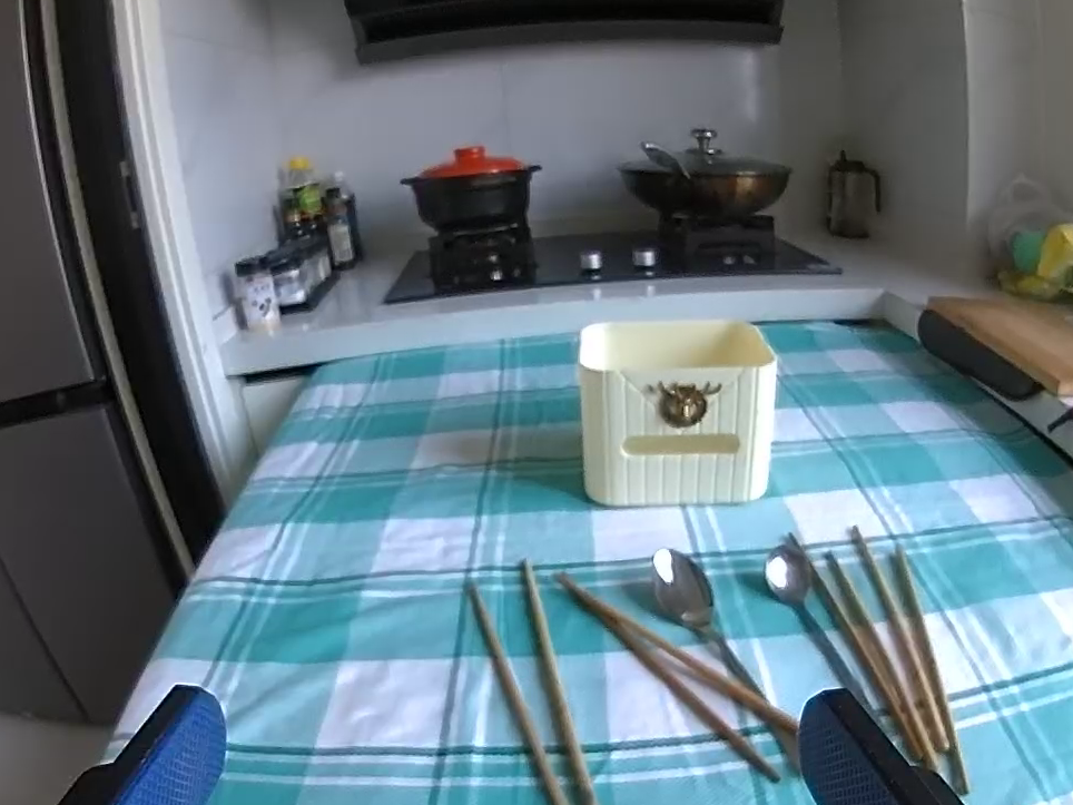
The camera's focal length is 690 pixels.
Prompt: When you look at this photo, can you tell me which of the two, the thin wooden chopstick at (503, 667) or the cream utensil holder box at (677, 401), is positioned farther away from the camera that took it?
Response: The cream utensil holder box

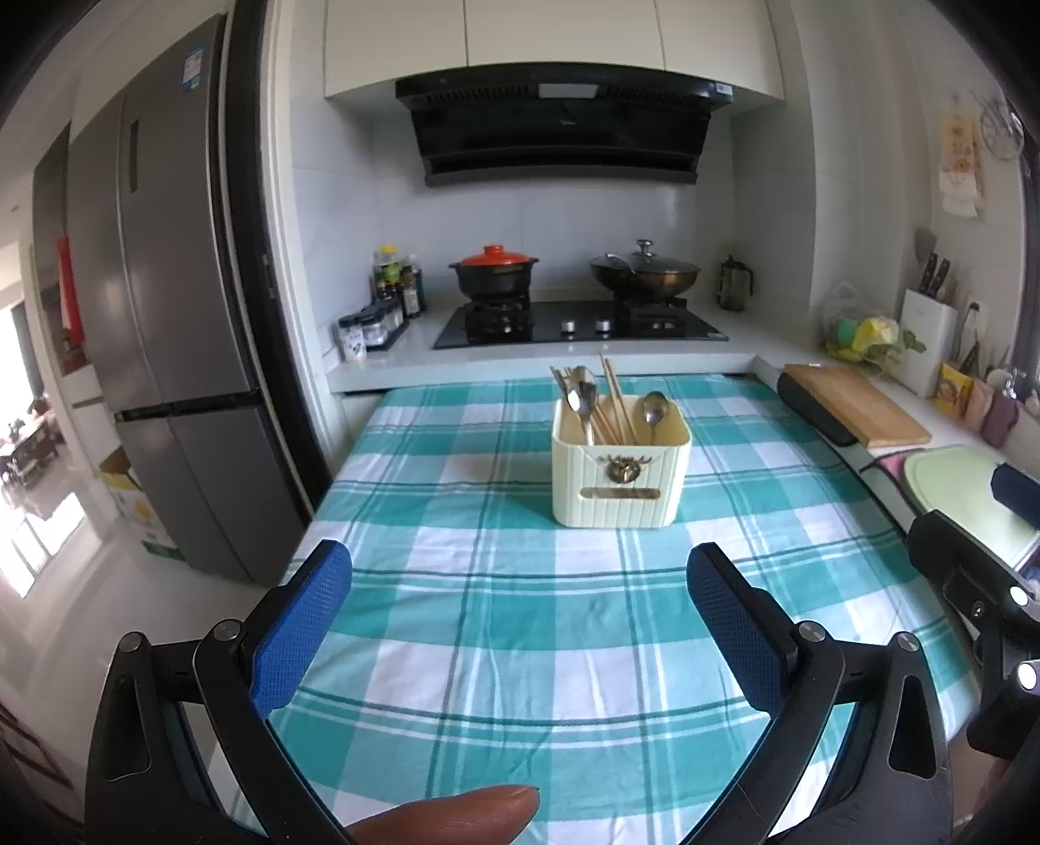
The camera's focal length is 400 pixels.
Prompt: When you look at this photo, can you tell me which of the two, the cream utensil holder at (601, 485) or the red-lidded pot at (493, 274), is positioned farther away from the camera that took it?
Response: The red-lidded pot

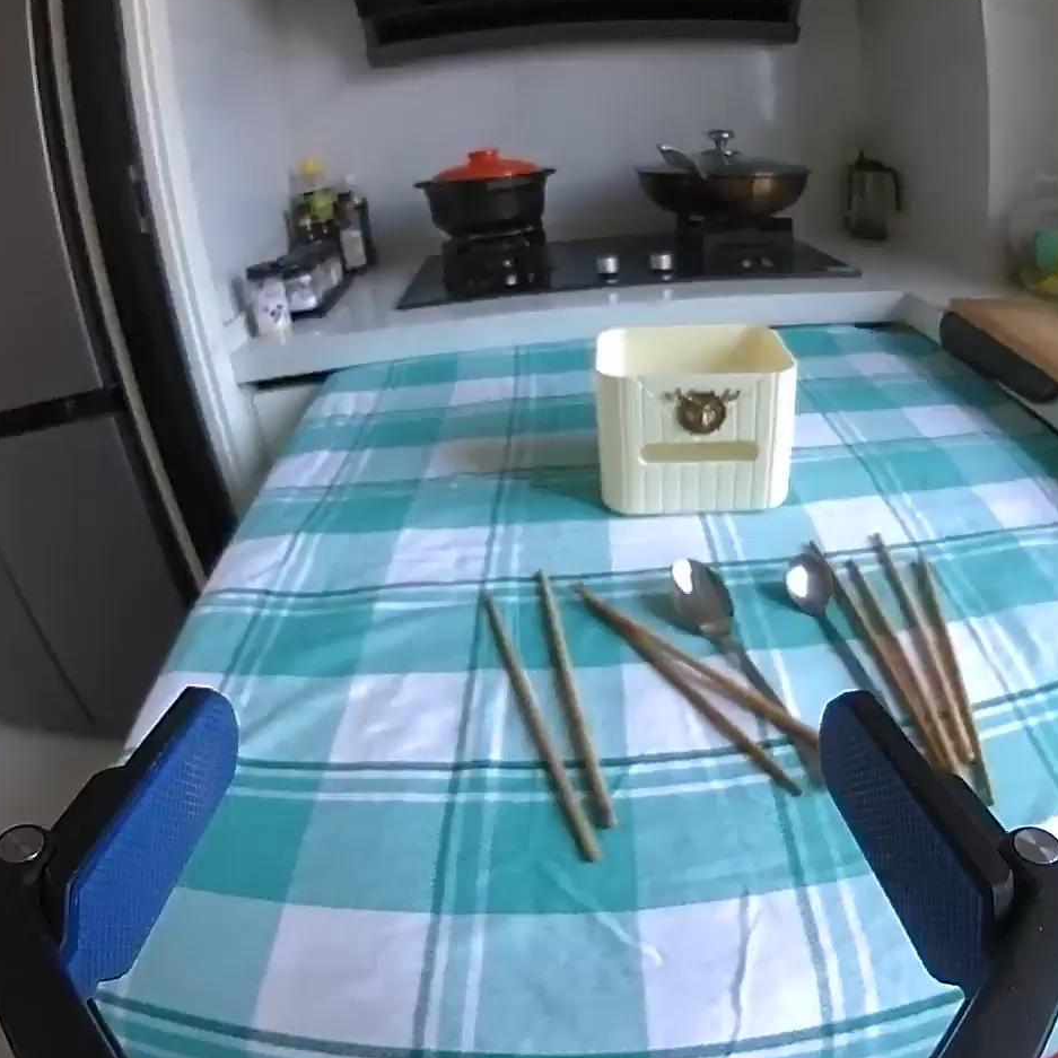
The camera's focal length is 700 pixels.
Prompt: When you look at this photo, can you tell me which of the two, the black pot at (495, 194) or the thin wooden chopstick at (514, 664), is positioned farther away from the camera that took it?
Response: The black pot

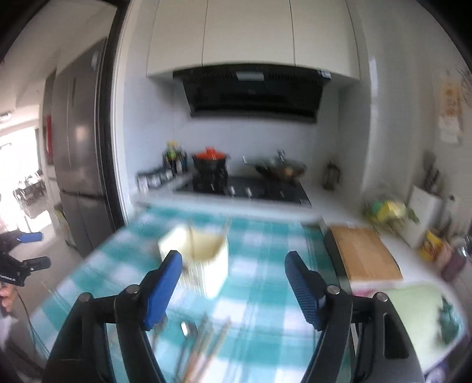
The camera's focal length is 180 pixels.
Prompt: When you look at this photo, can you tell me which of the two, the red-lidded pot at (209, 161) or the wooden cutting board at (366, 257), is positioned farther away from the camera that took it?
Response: The red-lidded pot

